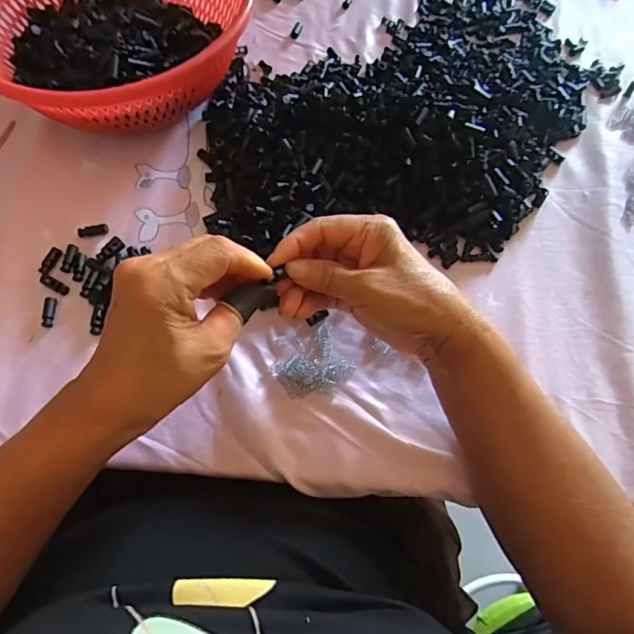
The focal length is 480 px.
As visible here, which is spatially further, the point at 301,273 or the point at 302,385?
the point at 302,385

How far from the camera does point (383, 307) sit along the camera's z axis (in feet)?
0.98

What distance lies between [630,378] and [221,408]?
0.32 metres

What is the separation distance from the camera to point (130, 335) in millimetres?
254

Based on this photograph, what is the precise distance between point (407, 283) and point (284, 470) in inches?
6.35

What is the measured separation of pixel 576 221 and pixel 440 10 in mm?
291

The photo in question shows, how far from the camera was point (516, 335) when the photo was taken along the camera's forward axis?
1.278ft

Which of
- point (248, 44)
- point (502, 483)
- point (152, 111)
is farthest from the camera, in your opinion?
point (248, 44)

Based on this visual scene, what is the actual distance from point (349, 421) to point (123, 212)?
0.898 feet

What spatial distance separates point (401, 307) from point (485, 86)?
26.9cm

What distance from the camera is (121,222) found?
430mm

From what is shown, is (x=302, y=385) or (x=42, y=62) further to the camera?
(x=42, y=62)

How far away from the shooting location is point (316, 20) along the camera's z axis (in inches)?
21.14

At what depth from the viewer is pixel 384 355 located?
0.38m

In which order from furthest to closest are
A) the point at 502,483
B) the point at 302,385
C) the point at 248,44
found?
the point at 248,44 → the point at 302,385 → the point at 502,483

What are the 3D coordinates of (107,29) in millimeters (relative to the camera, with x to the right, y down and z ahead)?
(-185, -254, 425)

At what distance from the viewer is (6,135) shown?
472 mm

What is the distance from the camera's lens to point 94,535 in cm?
30.3

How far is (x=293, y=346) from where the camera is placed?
385 millimetres

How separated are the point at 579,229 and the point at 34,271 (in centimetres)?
47.4

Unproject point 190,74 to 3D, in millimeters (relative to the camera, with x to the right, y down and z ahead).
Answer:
(-104, -200, 396)

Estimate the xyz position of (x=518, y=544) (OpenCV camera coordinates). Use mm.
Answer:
(130, 147, 310)

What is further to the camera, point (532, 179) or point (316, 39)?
point (316, 39)
